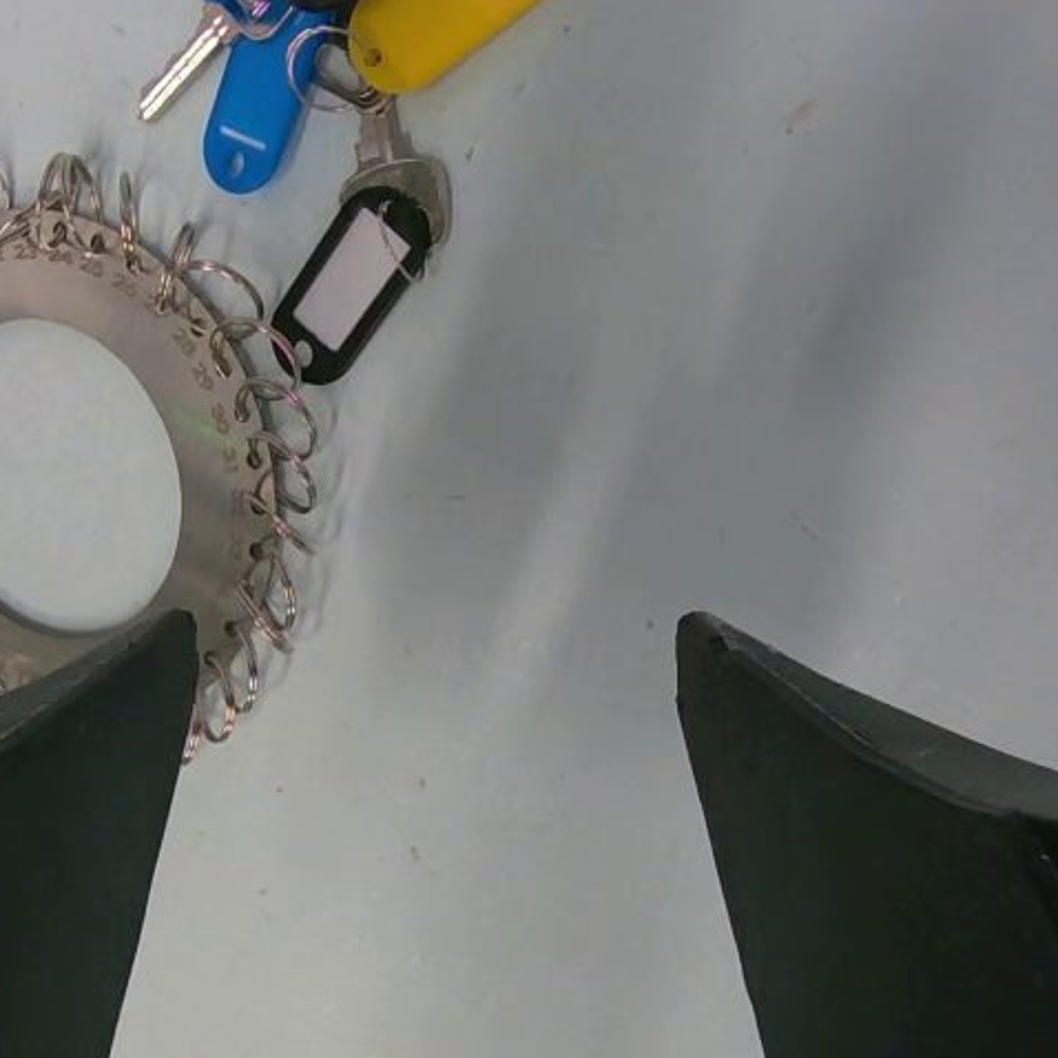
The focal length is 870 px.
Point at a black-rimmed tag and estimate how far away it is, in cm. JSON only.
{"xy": [353, 282], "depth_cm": 19.4}
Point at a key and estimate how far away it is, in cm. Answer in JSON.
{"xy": [388, 162], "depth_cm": 18.7}
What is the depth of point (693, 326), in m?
0.18
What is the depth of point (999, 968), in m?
0.06
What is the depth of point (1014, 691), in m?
0.17
